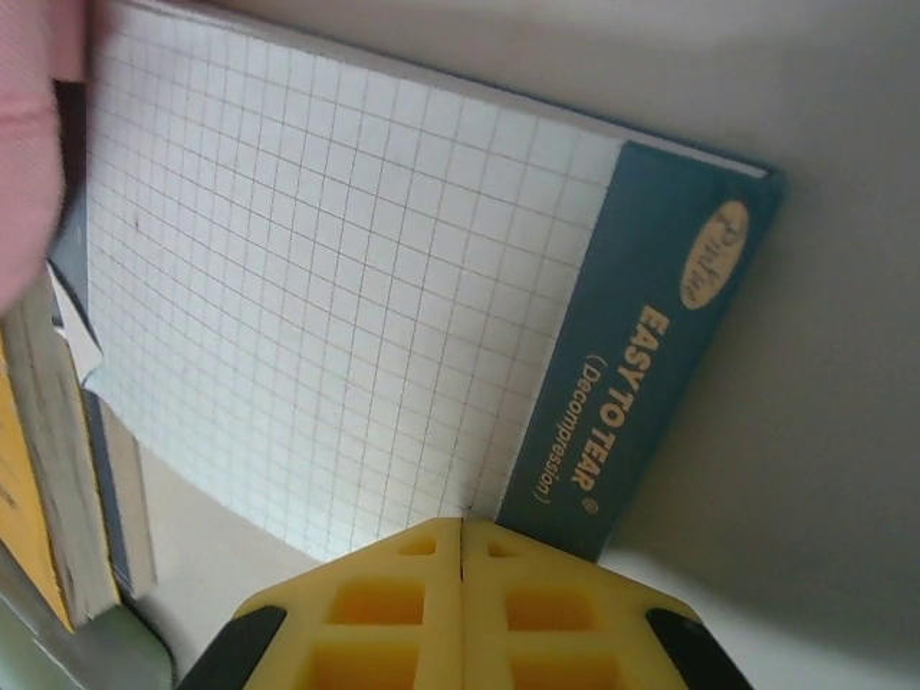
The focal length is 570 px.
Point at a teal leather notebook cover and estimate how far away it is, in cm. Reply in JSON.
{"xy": [682, 226], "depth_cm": 6.5}
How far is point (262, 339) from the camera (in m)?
0.113
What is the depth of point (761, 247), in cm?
6.7
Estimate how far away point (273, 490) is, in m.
0.128
